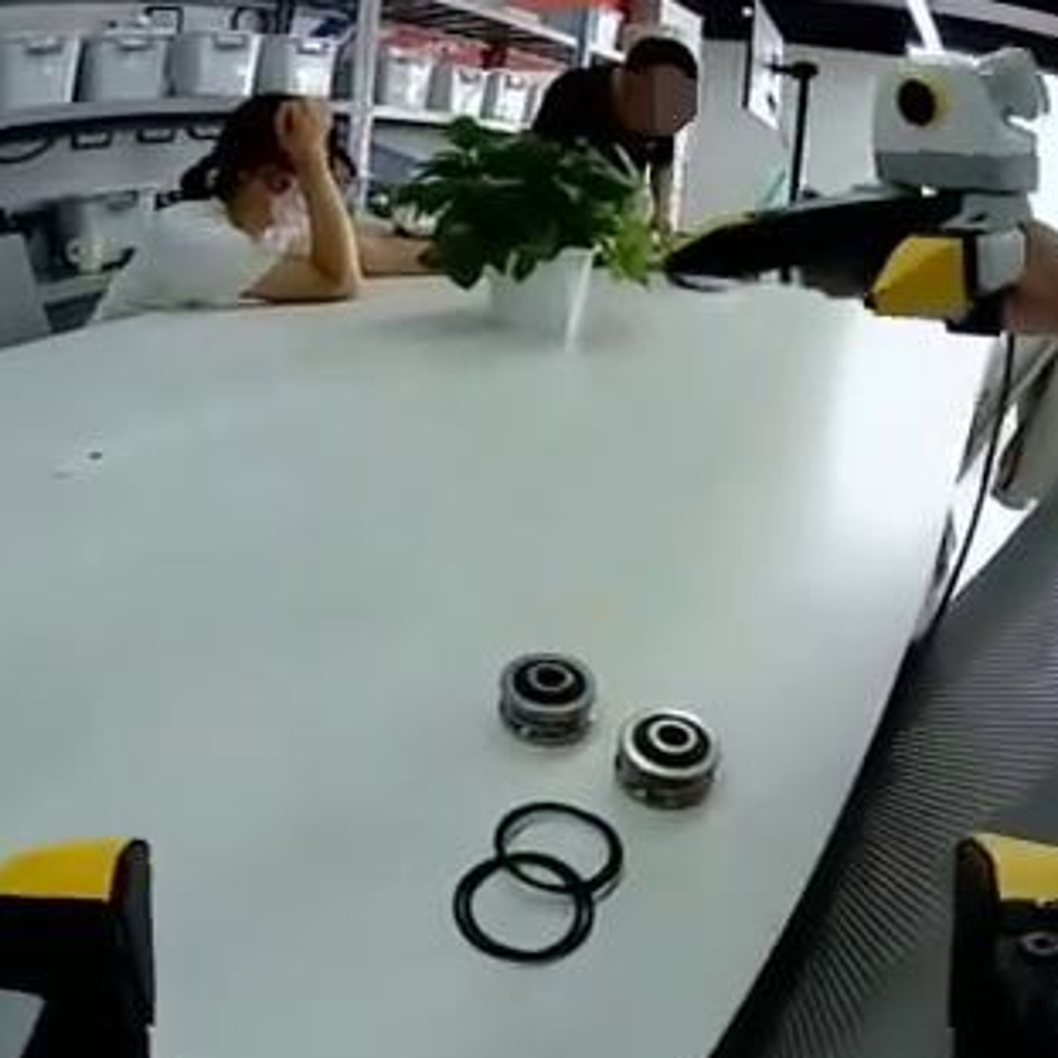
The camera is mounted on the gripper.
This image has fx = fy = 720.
<question>If a grayscale depth render shows close things white and distant things black, which would be whiter, the plant or the wheels?</question>
<answer>the wheels</answer>
<question>Suppose someone stood far beyond both objects, looking straight back toward the camera. Which would be farther from them, the plant or the wheels?</question>
<answer>the wheels</answer>
